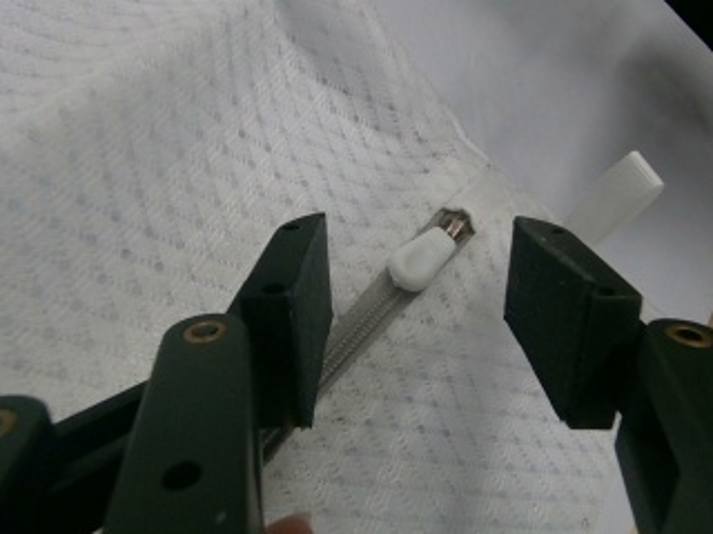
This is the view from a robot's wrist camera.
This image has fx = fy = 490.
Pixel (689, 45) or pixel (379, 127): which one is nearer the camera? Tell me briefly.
Pixel (379, 127), it seems.
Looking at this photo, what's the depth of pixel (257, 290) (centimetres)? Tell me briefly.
Pixel (257, 290) sits about 7.3 centimetres away.
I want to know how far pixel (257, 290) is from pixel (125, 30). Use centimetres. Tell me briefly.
9.0 centimetres
